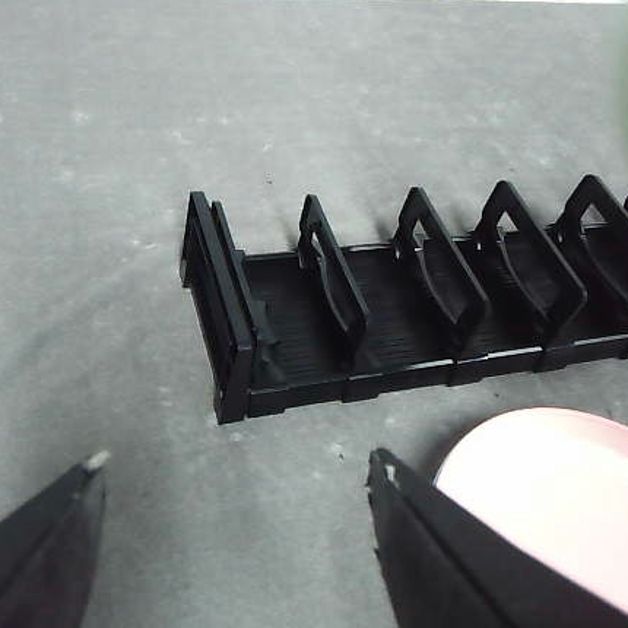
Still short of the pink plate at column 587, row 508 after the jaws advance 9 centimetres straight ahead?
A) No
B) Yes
B)
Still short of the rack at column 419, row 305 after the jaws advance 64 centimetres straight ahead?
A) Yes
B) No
B)
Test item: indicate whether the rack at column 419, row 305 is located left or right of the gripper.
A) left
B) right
B)
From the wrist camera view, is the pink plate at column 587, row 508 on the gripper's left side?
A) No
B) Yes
A)
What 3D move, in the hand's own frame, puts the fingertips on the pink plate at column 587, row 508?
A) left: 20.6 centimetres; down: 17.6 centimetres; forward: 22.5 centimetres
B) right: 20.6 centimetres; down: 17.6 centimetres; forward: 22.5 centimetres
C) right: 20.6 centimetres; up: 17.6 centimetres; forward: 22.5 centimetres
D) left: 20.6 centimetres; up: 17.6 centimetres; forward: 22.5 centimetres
B)
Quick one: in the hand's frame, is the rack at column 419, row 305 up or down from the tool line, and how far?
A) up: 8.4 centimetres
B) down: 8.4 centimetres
B)
